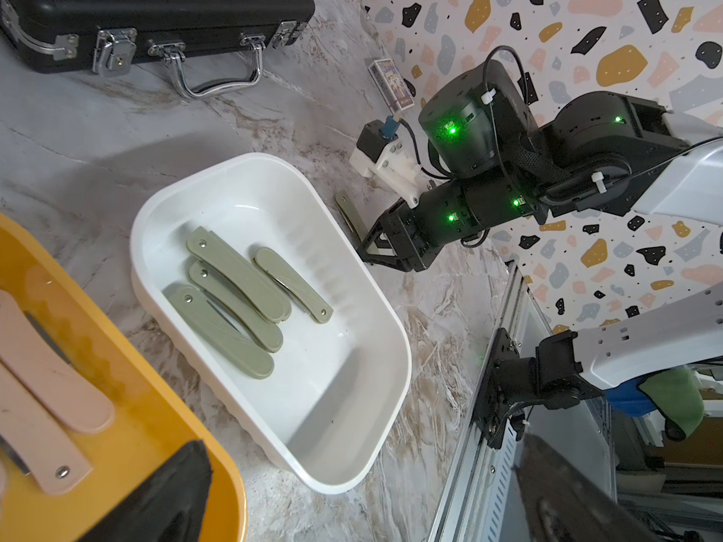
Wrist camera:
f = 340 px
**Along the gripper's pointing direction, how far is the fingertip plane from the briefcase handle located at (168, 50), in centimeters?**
Around 27.0 centimeters to go.

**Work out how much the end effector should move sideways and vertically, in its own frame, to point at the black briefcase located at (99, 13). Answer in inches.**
Shift 7.0 inches left and 5.0 inches up.

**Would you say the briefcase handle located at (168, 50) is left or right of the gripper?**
That's left.

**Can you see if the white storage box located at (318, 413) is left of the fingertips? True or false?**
True.

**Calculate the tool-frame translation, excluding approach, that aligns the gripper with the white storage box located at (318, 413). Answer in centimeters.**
It's 4.3 centimeters left and 17.0 centimeters down.

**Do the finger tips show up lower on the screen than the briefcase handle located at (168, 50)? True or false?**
True.

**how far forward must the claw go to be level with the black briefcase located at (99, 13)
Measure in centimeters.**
About 21.1 centimeters along the axis.

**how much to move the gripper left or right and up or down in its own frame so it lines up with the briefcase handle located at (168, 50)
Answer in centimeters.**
Shift 16.6 centimeters left and 11.2 centimeters up.

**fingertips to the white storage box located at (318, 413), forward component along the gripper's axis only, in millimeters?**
Looks like 159 millimeters.

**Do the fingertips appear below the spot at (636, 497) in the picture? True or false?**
False.

